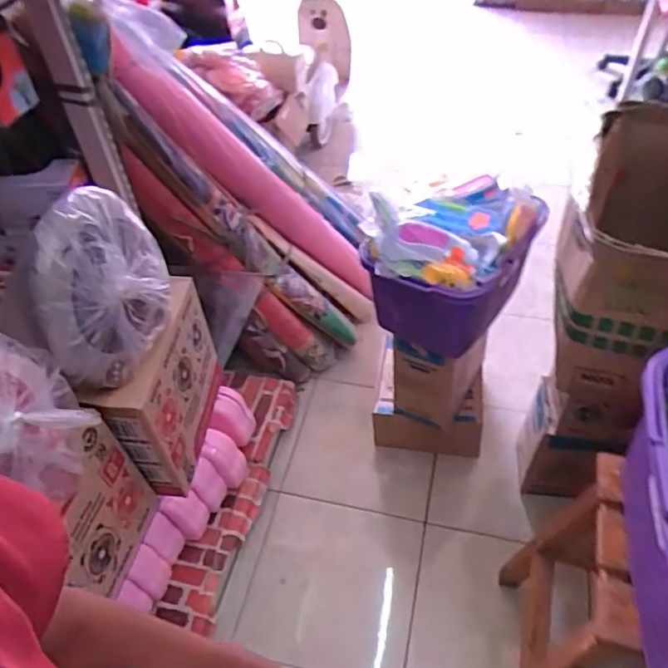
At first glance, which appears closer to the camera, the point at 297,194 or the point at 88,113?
the point at 88,113

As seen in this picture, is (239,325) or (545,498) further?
(239,325)

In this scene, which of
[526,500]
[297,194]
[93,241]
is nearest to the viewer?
[93,241]

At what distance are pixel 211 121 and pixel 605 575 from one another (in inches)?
48.48

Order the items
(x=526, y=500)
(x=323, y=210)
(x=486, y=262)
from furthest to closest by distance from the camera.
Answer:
(x=323, y=210) → (x=526, y=500) → (x=486, y=262)

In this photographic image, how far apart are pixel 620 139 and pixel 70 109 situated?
1050mm

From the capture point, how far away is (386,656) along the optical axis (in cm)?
130.3

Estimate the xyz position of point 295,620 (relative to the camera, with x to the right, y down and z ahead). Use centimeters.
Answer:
(-9.0, 66.7, 135.5)

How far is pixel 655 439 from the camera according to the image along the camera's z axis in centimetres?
64.1

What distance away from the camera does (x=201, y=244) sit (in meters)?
1.424

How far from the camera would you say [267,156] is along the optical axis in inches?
63.37

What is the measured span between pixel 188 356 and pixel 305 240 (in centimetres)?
82.8

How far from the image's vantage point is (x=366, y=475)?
162.4 centimetres

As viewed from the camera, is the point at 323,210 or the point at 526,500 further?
the point at 323,210

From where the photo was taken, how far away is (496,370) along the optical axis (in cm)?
166.4

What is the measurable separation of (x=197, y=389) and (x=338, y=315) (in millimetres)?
821

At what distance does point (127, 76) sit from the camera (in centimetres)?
120.9

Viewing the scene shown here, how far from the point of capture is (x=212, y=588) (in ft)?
4.328

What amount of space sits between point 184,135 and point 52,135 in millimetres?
281

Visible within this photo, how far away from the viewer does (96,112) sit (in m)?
1.163

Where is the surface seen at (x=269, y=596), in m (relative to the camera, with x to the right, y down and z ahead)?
(-0.154, 0.627, 1.391)

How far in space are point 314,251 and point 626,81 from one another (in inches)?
65.98

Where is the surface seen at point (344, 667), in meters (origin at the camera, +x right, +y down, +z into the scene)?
(0.023, 0.739, 1.287)
